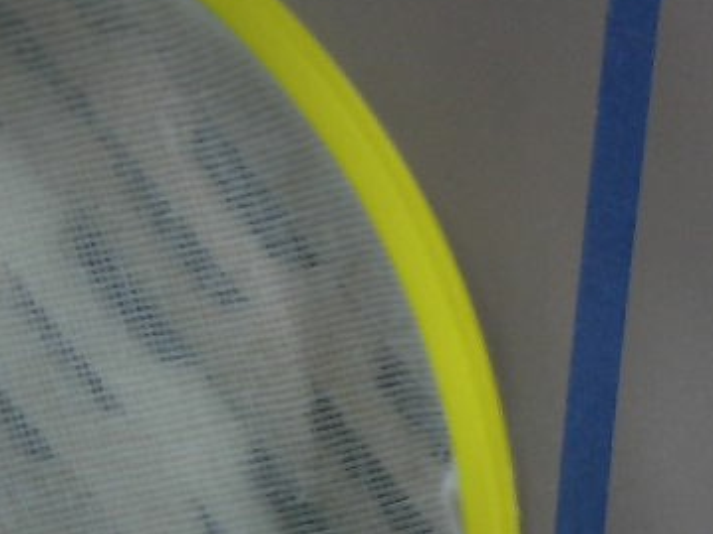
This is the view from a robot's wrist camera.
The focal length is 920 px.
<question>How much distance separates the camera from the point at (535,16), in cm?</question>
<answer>Somewhere near 17.9 cm.</answer>
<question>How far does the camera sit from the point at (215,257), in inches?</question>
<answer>I'd say 7.0 in.</answer>
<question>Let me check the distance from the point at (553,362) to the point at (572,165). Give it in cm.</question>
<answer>It's about 3.9 cm.</answer>
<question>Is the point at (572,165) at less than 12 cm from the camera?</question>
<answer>Nope.</answer>
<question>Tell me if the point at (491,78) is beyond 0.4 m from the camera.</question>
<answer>Nope.</answer>
